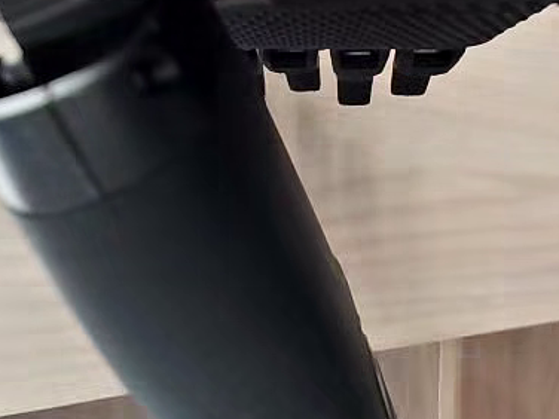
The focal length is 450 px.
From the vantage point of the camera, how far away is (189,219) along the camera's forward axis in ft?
0.16

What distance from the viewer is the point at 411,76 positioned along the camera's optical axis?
146 mm

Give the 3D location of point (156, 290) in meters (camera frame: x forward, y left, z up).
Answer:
(0.052, 0.013, -0.009)

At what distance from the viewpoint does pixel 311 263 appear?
6.1cm

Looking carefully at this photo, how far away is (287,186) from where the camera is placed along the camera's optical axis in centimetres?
6.0

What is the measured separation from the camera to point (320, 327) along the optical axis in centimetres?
6.2

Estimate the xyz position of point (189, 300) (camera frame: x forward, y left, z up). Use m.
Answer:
(0.053, 0.010, -0.010)

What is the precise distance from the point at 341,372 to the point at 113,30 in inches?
2.08

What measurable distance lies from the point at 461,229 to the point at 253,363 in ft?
0.81

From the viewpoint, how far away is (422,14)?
0.06 meters

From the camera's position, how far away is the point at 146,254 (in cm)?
5.0

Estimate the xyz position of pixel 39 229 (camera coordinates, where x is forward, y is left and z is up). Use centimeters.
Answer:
(5.0, 2.5, -0.2)

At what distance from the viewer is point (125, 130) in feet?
0.15

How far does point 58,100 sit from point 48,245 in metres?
0.02

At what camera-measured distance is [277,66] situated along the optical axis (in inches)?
5.83

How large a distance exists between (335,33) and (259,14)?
1.5 centimetres
